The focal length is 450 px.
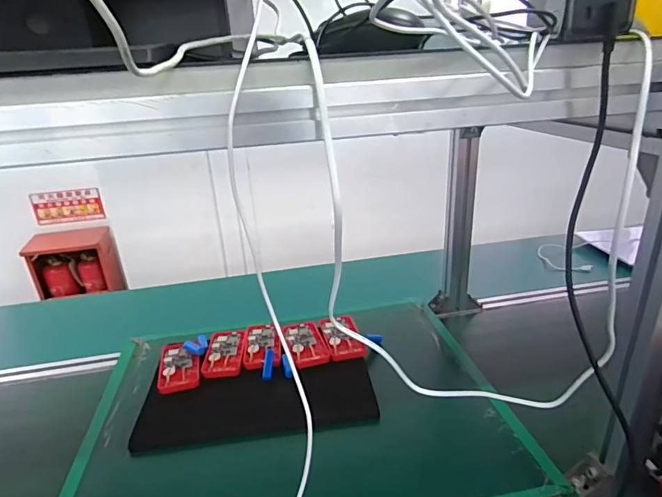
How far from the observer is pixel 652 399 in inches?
18.43

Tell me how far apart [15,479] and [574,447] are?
2.785ft

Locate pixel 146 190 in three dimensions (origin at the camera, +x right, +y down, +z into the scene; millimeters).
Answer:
(-827, -258, 2050)

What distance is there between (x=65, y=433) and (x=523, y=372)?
78.8 centimetres

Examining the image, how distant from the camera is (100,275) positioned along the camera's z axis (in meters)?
2.15

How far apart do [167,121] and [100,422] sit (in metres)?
0.53

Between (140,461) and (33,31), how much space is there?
514 millimetres

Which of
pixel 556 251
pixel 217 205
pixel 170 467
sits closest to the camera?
pixel 170 467

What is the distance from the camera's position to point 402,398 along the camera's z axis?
657 millimetres

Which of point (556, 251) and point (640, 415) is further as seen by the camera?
point (556, 251)

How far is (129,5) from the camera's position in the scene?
0.43 metres

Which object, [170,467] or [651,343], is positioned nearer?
[651,343]

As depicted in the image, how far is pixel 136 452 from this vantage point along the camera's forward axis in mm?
609

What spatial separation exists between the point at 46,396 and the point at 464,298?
2.685 feet

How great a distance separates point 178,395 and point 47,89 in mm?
509

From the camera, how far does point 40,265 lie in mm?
2114

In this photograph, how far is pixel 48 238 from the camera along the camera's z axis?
83.32 inches

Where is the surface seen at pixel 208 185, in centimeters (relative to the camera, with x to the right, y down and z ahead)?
(-53.8, -27.3, 200.1)

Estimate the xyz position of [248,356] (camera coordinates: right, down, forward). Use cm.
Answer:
(-14.0, 18.5, 76.5)

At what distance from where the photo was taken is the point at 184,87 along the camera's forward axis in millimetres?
321

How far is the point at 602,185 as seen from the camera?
1.05 metres

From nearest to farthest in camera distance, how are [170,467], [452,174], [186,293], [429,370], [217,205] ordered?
[170,467]
[429,370]
[452,174]
[186,293]
[217,205]

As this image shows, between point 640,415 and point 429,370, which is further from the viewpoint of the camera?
point 429,370
